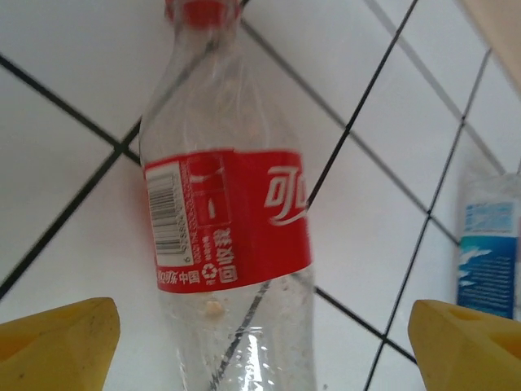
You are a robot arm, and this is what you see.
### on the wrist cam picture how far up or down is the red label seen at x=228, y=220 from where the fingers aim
Up: 0.8 inches

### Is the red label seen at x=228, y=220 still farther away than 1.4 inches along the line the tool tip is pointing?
Nope

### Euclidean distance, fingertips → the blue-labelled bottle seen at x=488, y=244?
8.4 inches

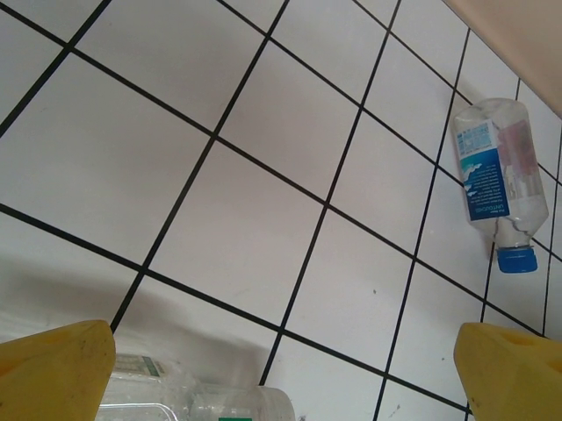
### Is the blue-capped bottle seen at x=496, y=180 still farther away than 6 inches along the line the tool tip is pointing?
Yep

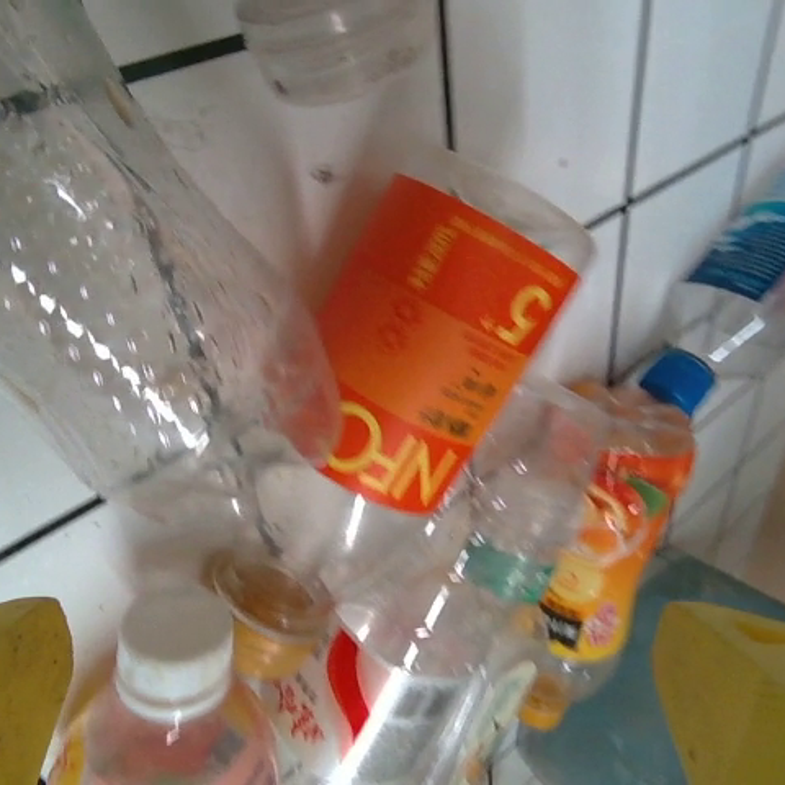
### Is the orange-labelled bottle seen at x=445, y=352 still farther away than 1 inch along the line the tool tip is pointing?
Yep

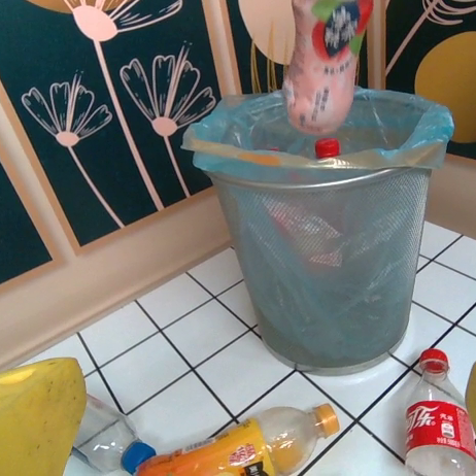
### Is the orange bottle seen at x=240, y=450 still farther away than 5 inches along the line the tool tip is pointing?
Yep

